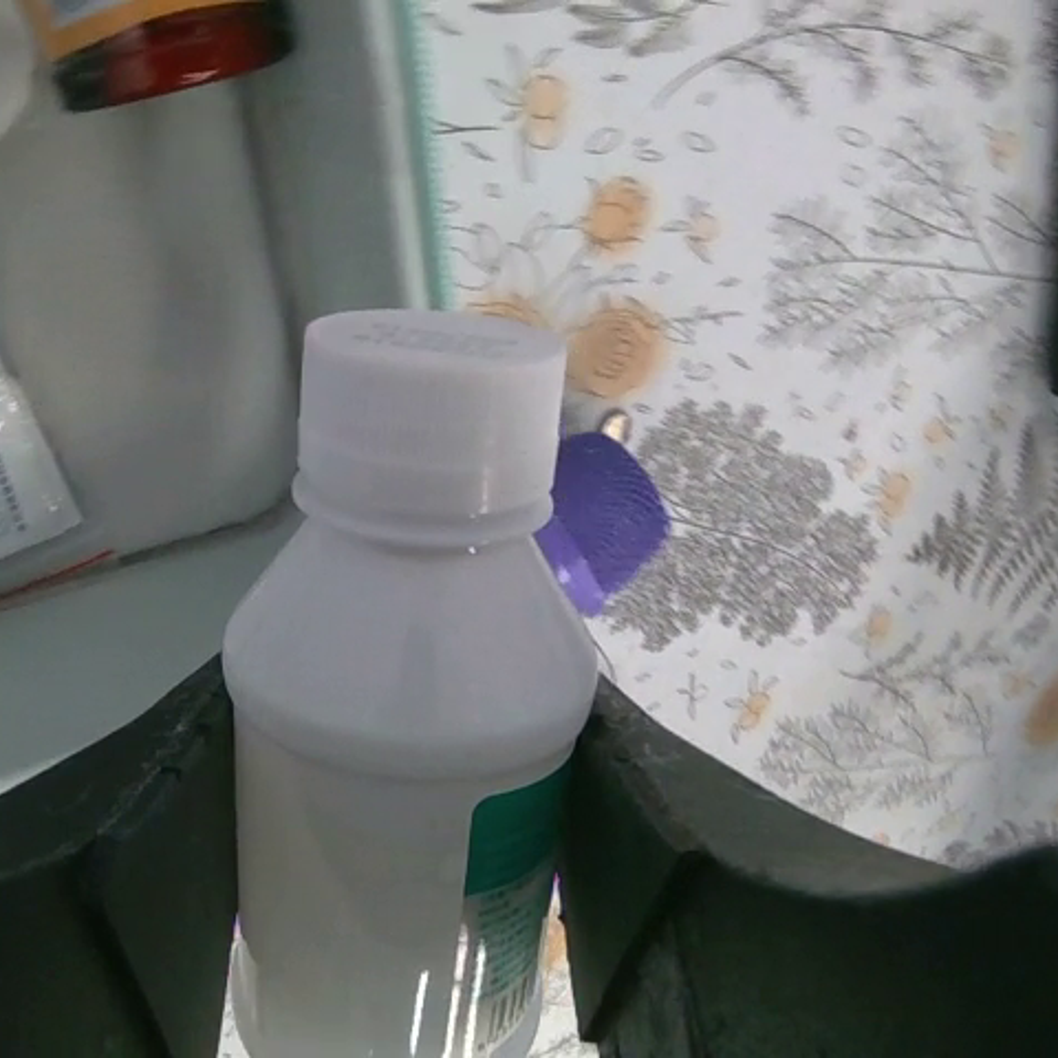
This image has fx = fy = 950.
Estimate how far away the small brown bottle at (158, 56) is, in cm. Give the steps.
Physical span ≈ 4.2 cm
Endpoints: (47, 56), (283, 56)
Apparent span = 283 - 47 = 236 px
Depth = focal length × physical span / apparent span = 950 × 4.2 / 236 = 16.9 cm
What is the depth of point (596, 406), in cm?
28.6
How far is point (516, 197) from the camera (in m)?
0.250
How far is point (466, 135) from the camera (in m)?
0.239
